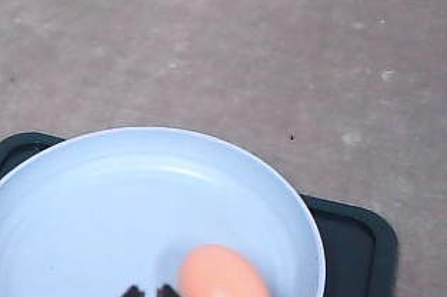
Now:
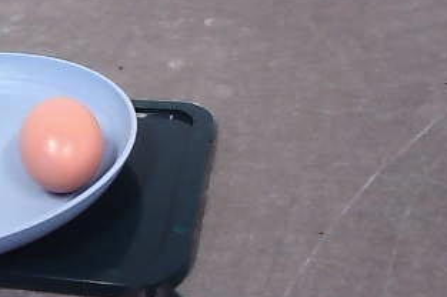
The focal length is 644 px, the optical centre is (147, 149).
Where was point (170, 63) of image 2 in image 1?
[345, 137]
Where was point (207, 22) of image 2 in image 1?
[385, 75]
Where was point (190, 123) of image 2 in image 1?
[372, 240]
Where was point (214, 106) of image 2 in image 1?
[395, 211]
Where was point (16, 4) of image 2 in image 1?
[180, 27]
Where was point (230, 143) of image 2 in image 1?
[413, 270]
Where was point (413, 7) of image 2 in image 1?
out of view
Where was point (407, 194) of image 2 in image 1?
out of view
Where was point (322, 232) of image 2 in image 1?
out of view
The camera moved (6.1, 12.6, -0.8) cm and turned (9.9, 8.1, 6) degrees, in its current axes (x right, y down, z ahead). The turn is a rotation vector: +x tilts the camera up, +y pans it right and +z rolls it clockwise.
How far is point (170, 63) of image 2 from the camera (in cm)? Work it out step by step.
Same point in image 1: (345, 137)
Lens distortion: small
Corrected for the turn = (345, 137) rotated by (-9.9, -8.1, -6) degrees = (254, 232)
Disparity in y = 232 - 63 = 169 px
Pixels from centre = 232 - 149 = 83 px
Depth = (focal length · move down - pixels from centre · move ahead) / disparity = (644 · 12.6 - 83 · (-0.8)) / 169 = (8114.4 - (-66.4)) / 169 = 8180.8 / 169 = 48.4 cm
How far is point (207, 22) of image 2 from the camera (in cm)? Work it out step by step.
Same point in image 1: (385, 75)
Lens distortion: small
Corrected for the turn = (385, 75) rotated by (-9.9, -8.1, -6) degrees = (282, 169)
Disparity in y = 169 - 22 = 147 px
Pixels from centre = 169 - 149 = 20 px
Depth = (focal length · move down - pixels from centre · move ahead) / disparity = (644 · 12.6 - 20 · (-0.8)) / 147 = (8114.4 - (-16)) / 147 = 8130.4 / 147 = 55.3 cm
